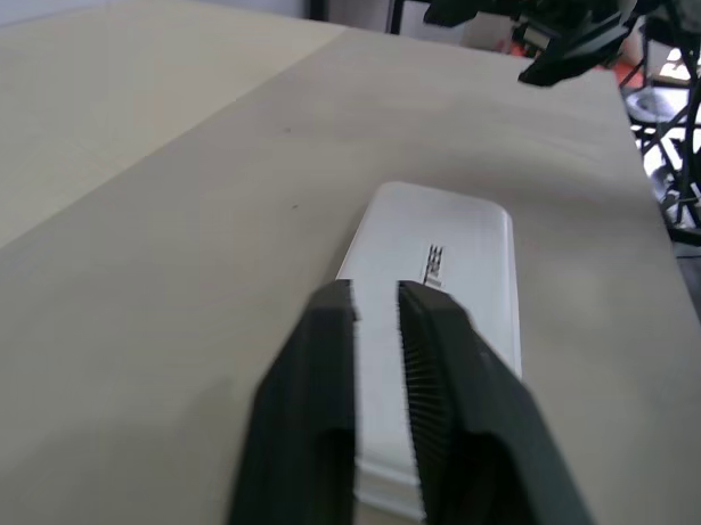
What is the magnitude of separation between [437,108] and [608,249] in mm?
226

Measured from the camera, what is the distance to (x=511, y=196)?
0.31 m

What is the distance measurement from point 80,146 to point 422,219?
257 mm

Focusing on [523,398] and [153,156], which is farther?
[153,156]

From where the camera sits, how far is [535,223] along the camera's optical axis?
0.29 m

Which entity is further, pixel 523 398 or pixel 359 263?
pixel 359 263

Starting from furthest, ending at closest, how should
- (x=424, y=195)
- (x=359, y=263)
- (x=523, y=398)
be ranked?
(x=424, y=195)
(x=359, y=263)
(x=523, y=398)

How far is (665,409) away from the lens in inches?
7.41

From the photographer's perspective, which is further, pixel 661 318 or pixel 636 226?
pixel 636 226

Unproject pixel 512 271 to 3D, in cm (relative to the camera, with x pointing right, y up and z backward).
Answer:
(8.0, -0.5, -22.5)

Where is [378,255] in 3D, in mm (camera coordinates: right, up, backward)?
(13, 3, -215)

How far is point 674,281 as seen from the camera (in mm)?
259

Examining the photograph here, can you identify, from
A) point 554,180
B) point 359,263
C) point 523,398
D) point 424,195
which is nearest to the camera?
point 523,398

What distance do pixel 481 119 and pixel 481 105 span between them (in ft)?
0.13

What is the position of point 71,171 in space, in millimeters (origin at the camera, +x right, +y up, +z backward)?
(-188, 62, -298)

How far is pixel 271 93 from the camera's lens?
432 millimetres

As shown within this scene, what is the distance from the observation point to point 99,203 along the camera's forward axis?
10.68 inches

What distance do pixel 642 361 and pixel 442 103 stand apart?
1.057ft

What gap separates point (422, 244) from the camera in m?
0.23

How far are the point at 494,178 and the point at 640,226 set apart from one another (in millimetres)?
102

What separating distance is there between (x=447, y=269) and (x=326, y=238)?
0.236ft

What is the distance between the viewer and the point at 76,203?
26.9 centimetres

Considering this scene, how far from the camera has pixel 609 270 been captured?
0.26 metres
